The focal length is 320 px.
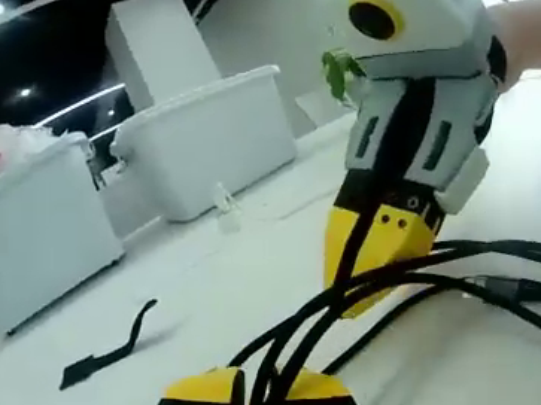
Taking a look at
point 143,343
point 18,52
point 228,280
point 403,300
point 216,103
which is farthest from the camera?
point 18,52

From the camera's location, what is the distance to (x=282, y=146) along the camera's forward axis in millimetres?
755

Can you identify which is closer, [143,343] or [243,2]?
[143,343]

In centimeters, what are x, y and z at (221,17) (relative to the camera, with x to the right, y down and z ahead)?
(-61.0, -240.3, 352.4)

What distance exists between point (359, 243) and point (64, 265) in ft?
1.940

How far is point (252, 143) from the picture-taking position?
27.70 inches

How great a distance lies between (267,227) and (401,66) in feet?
0.930

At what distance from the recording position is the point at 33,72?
2850mm

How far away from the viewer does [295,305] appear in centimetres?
21.5

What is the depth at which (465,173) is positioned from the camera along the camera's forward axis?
11.8 cm

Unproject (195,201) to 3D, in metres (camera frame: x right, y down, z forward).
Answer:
(-0.153, -0.002, 0.637)

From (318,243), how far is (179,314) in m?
0.147

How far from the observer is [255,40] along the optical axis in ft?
10.865

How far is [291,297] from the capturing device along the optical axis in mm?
228

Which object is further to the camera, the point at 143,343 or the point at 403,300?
the point at 143,343

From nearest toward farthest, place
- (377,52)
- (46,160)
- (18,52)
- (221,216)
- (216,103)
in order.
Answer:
(377,52) < (221,216) < (46,160) < (216,103) < (18,52)

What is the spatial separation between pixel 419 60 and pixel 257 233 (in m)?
0.299

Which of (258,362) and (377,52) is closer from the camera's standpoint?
(377,52)

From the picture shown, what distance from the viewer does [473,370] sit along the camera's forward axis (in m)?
0.102

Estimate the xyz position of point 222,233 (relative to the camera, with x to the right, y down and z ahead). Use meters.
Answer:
(-0.070, 0.045, 0.457)

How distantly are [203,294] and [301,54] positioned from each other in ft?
10.198

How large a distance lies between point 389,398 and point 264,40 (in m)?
3.628

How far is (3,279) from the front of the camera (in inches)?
17.17
